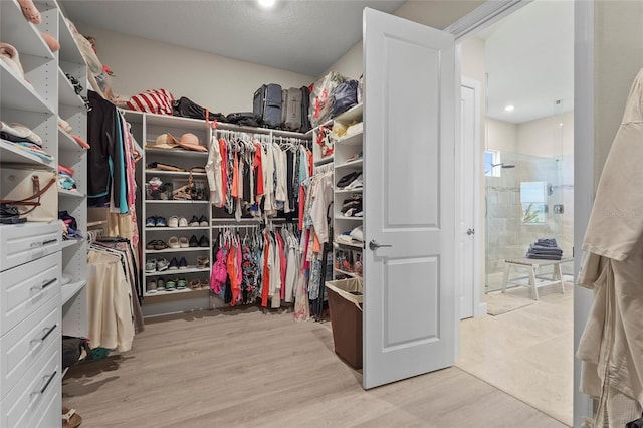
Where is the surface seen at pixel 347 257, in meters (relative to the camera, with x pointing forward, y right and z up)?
(2.69, 0.23, -0.40)

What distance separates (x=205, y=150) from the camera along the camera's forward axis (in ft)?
10.2

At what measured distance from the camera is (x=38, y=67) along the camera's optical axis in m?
1.39

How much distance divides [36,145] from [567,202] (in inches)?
226

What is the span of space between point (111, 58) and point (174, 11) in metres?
0.89

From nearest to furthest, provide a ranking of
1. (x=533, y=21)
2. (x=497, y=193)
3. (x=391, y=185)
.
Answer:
(x=391, y=185)
(x=533, y=21)
(x=497, y=193)

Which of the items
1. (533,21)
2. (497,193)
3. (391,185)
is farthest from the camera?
(497,193)

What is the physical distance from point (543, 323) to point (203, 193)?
3.75m

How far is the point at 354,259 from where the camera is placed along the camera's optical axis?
2592 millimetres

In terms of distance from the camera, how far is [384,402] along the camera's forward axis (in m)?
1.67

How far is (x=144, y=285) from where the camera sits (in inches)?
111

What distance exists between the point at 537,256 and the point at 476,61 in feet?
8.94

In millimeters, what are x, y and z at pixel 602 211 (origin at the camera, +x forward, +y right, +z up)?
(1039, 991, 9)

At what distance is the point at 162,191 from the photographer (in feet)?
9.98

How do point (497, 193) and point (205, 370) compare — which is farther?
point (497, 193)

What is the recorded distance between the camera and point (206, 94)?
339 centimetres

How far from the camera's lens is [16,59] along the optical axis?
3.84ft

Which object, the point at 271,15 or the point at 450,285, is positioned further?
the point at 271,15

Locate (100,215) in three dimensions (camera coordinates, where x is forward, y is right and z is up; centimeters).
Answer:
(247, -185, -1)

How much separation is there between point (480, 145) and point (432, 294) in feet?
6.24

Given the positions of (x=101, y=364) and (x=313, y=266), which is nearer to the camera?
(x=101, y=364)

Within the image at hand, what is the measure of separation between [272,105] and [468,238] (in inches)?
101

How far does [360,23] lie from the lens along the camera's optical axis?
2.85 metres
